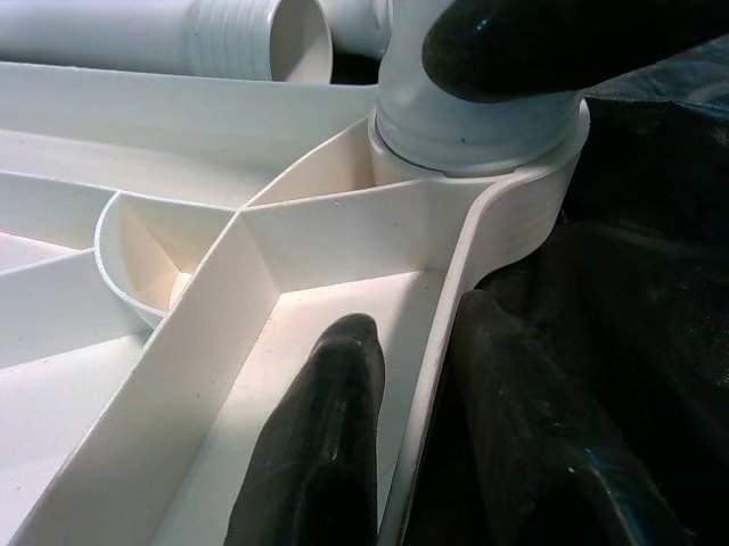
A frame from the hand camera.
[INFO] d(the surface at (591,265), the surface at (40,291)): 14 cm
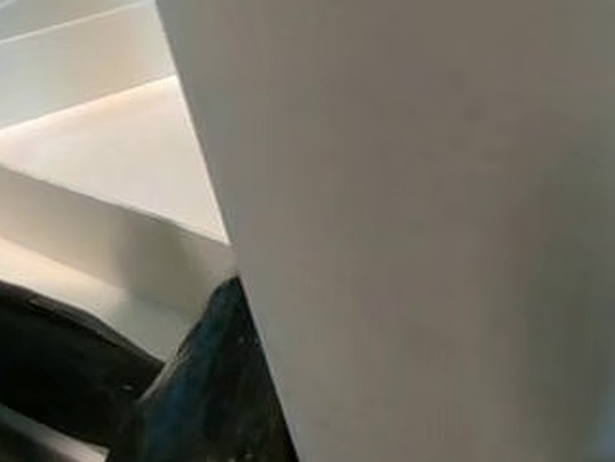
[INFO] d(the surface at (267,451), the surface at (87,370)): 10 cm
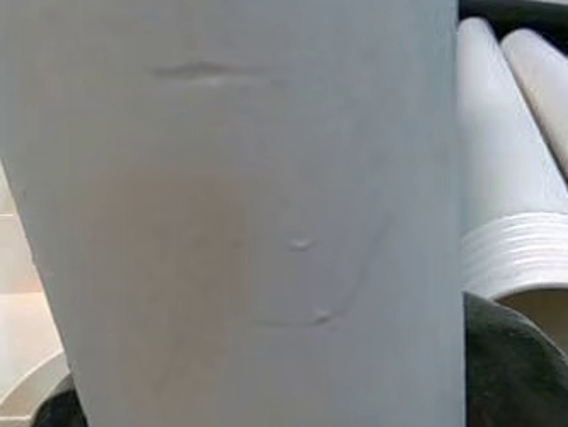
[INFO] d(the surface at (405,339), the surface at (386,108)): 2 cm
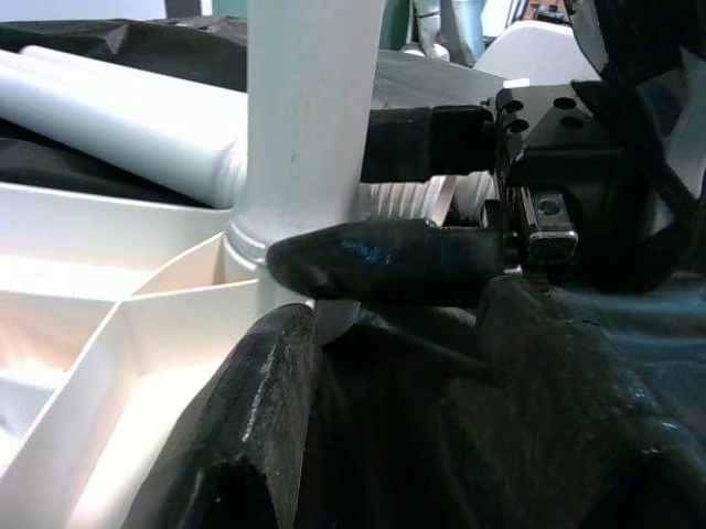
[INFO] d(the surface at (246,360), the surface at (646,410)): 6 cm
